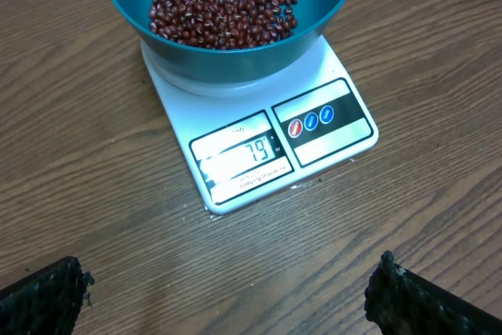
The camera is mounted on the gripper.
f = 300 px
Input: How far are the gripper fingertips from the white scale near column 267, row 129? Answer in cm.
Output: 16.2 cm
